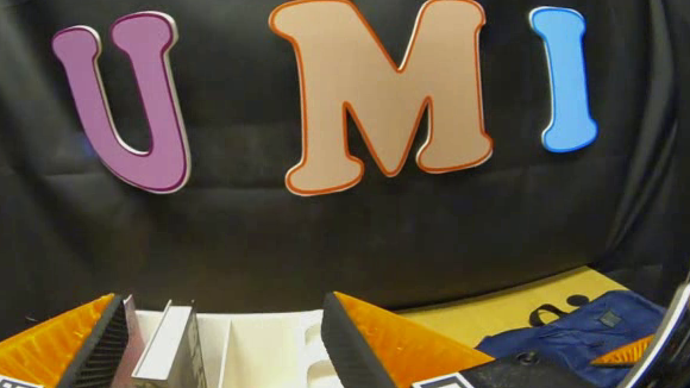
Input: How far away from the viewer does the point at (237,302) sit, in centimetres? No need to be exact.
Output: approximately 68 centimetres
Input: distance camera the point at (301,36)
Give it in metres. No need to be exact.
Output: approximately 0.48 metres
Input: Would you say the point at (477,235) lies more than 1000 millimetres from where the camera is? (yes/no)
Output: no
